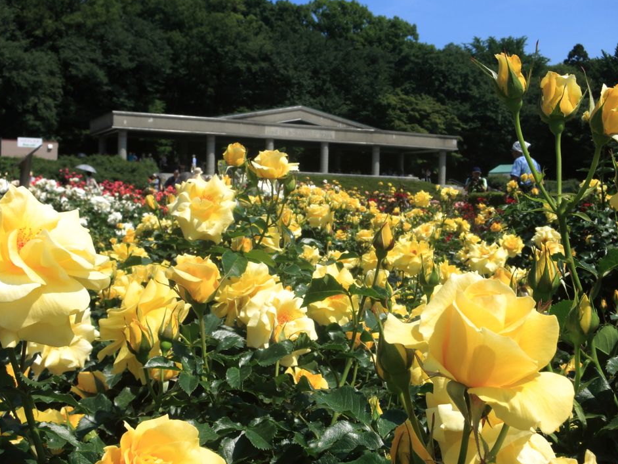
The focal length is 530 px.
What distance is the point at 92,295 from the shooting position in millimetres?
1956

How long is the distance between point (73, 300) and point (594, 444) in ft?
2.33

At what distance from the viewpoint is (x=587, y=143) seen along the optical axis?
2754 centimetres

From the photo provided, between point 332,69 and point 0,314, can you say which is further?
point 332,69

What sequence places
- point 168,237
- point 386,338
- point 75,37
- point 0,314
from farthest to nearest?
1. point 75,37
2. point 168,237
3. point 0,314
4. point 386,338

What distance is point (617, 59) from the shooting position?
33786 millimetres

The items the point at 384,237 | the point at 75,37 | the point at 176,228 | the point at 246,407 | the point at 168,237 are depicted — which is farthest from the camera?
the point at 75,37

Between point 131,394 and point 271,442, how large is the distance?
1.11 feet

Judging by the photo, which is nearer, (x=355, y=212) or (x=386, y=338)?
(x=386, y=338)

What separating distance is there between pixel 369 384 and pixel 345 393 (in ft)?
1.20

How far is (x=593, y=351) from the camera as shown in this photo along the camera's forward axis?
0.78 meters

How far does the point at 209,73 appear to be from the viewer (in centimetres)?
3839

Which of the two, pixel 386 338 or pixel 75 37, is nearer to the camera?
pixel 386 338

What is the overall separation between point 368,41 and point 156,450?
53.7 metres

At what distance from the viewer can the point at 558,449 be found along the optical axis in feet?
2.55

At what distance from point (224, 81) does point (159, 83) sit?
4.68 meters

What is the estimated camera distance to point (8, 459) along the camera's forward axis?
0.81 meters

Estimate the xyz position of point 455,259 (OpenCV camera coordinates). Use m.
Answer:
(0.78, 0.15, 2.79)

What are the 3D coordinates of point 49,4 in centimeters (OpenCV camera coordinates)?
(-1746, -1527, 3538)

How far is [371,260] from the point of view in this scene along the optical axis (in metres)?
1.55

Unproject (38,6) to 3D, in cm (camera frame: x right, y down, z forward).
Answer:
(-1776, -1477, 3451)

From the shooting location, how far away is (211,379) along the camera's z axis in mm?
927

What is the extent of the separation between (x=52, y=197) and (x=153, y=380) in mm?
5197
